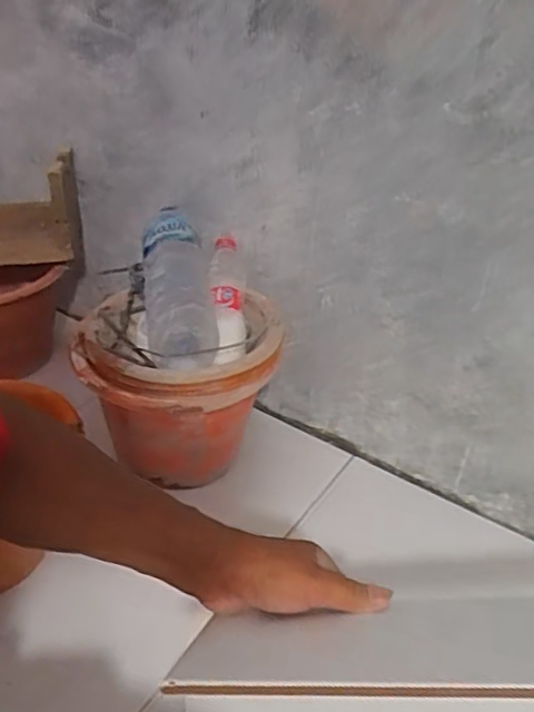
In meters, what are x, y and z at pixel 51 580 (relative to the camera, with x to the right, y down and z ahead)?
(-0.253, 0.261, 0.753)

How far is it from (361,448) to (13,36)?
0.895 meters

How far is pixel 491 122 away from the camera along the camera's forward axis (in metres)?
0.658

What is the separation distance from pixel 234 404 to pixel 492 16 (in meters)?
0.501

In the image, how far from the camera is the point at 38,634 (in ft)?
2.360

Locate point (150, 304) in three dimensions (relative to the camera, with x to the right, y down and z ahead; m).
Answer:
(-0.143, -0.064, 0.770)

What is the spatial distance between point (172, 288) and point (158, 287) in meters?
0.021

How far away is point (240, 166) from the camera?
34.30 inches

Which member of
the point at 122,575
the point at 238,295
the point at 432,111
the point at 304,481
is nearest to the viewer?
the point at 432,111

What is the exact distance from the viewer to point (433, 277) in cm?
77.2

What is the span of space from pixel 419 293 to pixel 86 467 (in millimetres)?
483

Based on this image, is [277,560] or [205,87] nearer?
[277,560]

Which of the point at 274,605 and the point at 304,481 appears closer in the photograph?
the point at 274,605

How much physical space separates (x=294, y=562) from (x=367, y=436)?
1.548ft

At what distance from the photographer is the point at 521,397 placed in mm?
776

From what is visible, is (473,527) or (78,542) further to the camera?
(473,527)

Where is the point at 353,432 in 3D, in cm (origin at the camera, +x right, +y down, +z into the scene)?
(12.6, 11.0, 95.5)

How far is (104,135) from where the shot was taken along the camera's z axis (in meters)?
0.988

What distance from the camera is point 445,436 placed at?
0.875m

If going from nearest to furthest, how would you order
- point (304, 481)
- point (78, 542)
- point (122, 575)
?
1. point (78, 542)
2. point (122, 575)
3. point (304, 481)

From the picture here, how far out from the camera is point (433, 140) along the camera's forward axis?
0.697 metres

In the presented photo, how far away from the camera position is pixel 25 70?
104.0cm

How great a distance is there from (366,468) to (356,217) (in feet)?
1.262
